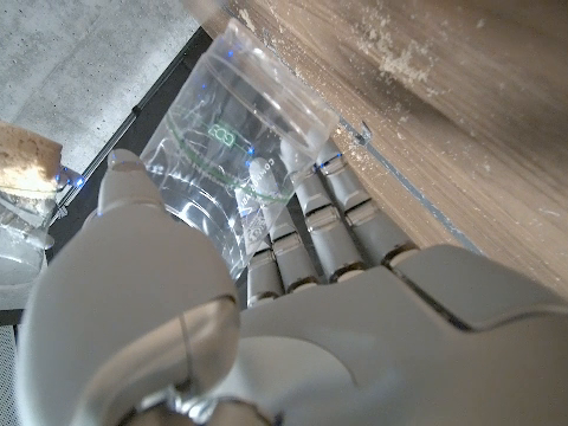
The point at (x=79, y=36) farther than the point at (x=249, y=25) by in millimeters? 329
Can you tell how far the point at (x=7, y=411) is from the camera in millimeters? 974
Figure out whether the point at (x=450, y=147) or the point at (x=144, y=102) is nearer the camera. point at (x=450, y=147)
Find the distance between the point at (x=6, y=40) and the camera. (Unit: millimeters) 597
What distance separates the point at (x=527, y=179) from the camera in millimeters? 135
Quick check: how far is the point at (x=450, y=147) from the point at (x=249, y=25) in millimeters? 304
